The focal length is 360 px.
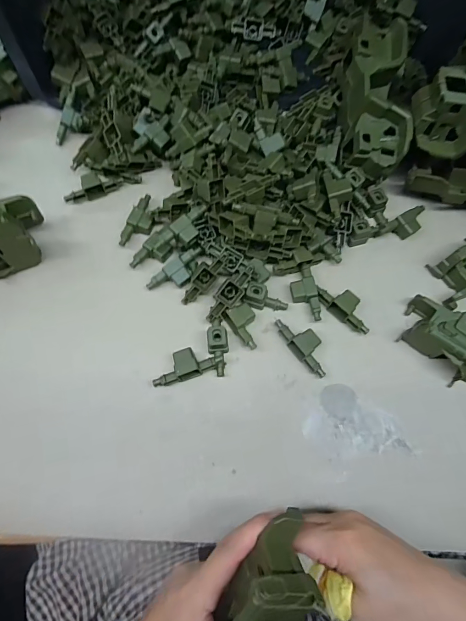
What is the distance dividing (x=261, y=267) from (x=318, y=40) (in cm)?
33.8

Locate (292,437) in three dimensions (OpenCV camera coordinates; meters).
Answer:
(0.055, 0.118, 0.334)

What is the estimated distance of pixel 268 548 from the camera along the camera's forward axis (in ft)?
0.77

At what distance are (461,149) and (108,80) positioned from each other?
41.2 cm

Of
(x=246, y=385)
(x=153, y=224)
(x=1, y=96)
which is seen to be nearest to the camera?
(x=246, y=385)

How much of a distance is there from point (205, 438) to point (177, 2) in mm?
507

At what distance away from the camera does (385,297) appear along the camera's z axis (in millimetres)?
387

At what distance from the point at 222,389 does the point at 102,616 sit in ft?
1.01

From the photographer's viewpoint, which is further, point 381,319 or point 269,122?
point 269,122

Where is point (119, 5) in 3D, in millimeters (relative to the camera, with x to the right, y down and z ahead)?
(-142, -379, 447)

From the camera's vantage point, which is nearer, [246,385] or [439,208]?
[246,385]

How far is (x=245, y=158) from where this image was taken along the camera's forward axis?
1.318 feet

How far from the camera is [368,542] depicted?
0.25m

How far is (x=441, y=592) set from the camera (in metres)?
0.24

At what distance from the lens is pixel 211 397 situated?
342mm

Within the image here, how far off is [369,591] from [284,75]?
0.52 metres

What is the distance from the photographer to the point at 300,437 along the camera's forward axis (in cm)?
33.4

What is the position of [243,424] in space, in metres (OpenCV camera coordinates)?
(0.010, 0.107, 0.336)

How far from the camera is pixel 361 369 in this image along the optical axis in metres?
0.36

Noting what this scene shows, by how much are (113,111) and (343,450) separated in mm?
435

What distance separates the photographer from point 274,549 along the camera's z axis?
23.4 centimetres

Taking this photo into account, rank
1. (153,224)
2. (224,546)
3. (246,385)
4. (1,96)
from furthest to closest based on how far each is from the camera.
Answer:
1. (1,96)
2. (153,224)
3. (246,385)
4. (224,546)
